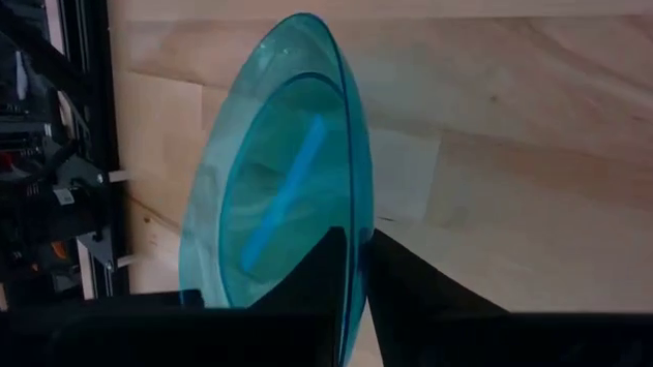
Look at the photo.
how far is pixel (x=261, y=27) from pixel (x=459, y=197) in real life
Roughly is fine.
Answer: 16 cm
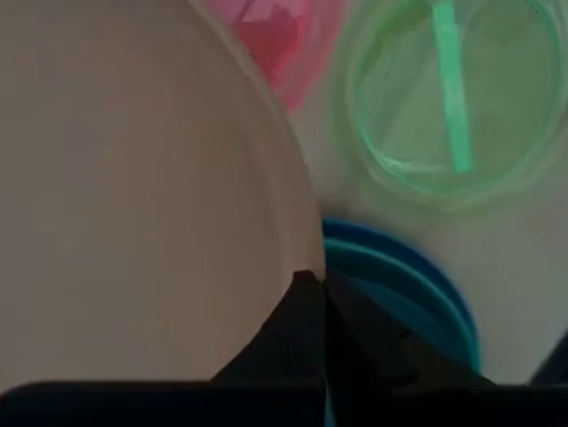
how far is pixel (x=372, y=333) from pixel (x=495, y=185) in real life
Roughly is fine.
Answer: 24 cm
